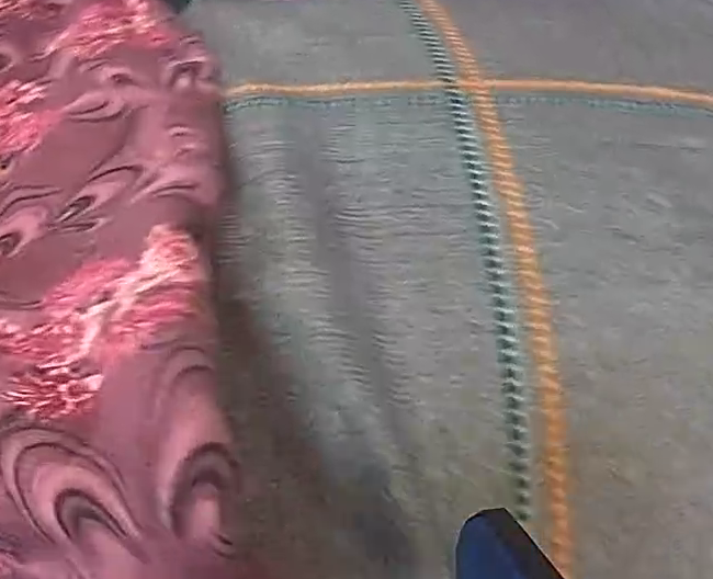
the surface at column 451, row 492 camera depth (millimetres):
154
direct distance the surface at column 226, row 165–the surface at column 542, row 394 (millimetres):
113
real distance the surface at column 451, row 492 to the surface at column 165, row 314 (millimetres):
79
distance camera to the surface at column 13, row 122 (millimetres):
222
